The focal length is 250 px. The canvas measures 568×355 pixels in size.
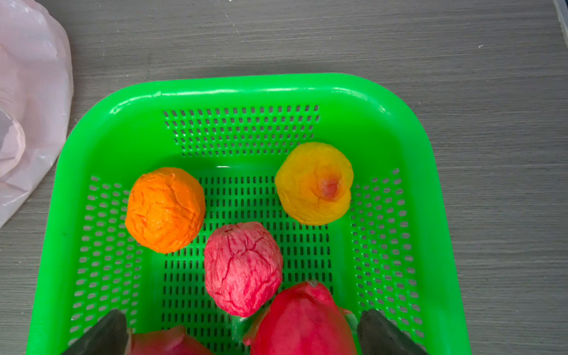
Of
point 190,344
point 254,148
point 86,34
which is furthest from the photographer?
point 86,34

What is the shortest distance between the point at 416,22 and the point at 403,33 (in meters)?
0.022

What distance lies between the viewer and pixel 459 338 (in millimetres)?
156

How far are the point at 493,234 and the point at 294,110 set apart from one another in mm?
229

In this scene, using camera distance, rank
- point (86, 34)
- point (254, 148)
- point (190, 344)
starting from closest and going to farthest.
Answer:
point (190, 344) → point (254, 148) → point (86, 34)

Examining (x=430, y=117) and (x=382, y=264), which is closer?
(x=382, y=264)

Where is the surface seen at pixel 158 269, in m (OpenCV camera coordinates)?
(-0.130, 0.088, 0.235)

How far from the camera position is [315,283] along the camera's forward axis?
18.3 cm

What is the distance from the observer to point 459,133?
293 millimetres

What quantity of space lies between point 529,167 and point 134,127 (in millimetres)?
386

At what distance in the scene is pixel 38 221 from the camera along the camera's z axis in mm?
238

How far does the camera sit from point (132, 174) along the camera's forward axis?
0.214 metres

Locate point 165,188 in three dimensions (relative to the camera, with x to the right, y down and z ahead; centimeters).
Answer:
(-9.9, 0.8, 19.1)

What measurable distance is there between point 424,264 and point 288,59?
242mm

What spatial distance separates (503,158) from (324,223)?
213mm

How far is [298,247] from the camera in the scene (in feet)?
0.823

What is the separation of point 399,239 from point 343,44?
227 millimetres

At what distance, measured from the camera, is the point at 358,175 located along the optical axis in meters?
0.235

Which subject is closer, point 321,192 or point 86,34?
point 321,192

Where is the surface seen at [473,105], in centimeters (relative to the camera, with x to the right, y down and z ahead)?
(20.3, -7.3, 30.3)

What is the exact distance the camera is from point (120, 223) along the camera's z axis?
0.648 ft

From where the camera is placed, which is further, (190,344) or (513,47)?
(513,47)

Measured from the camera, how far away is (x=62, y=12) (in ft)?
0.989
